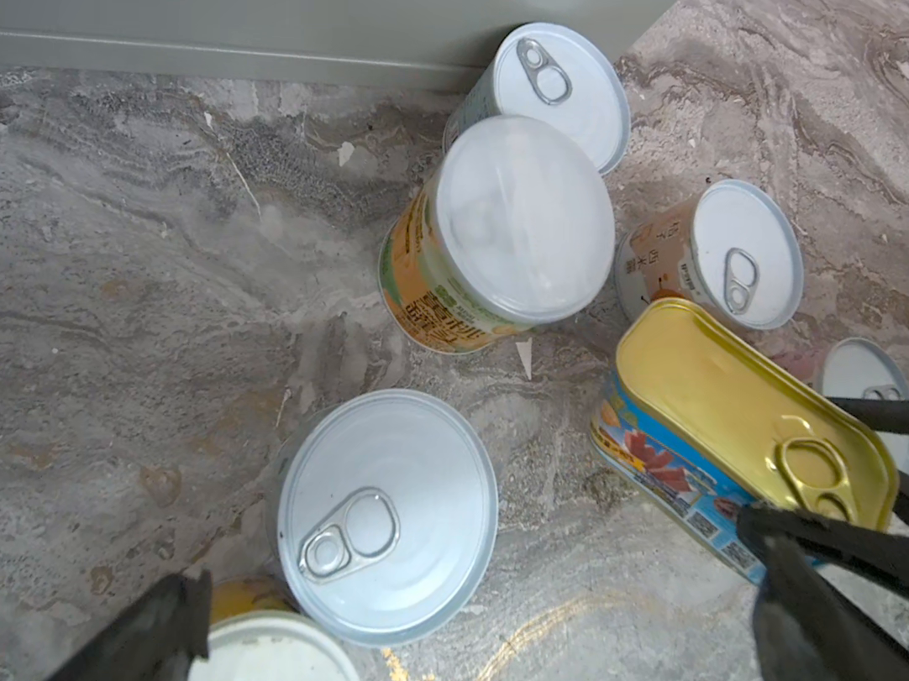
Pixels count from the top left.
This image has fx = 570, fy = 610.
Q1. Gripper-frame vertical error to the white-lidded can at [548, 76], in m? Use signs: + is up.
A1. 0.046

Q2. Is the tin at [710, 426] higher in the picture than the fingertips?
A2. yes

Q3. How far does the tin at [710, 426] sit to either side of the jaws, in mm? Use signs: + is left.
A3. -87

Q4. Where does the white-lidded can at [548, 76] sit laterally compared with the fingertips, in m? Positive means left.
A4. -0.039

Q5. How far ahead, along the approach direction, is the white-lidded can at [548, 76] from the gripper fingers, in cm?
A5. 21.5

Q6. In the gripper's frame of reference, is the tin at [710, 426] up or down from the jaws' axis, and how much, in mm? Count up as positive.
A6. -48

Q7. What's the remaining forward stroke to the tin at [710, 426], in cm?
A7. 9.5

